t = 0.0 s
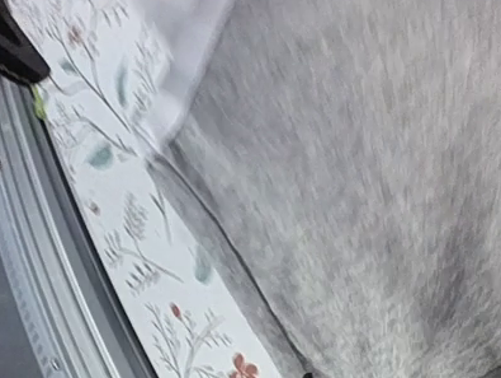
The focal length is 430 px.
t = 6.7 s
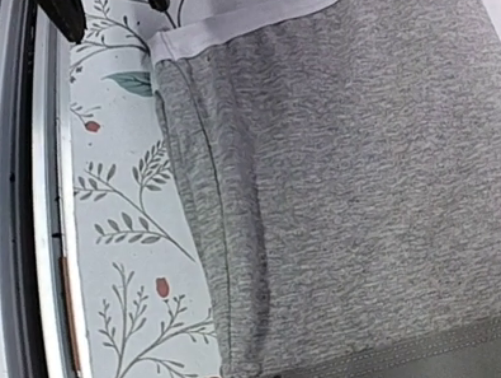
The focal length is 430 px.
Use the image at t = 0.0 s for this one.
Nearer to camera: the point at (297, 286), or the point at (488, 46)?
the point at (488, 46)

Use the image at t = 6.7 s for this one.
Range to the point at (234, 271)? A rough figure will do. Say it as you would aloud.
six inches

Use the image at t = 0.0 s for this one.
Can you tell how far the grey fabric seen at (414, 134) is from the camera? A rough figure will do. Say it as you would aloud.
five inches

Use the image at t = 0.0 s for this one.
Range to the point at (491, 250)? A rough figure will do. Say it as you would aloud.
five inches

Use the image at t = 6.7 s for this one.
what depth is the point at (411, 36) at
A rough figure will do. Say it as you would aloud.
eight inches

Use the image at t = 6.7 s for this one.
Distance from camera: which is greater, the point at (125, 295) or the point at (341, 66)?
the point at (341, 66)

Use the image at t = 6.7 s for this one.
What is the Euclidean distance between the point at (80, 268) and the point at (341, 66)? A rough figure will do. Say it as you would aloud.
six inches

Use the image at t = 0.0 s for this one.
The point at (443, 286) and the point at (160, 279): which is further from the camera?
the point at (160, 279)

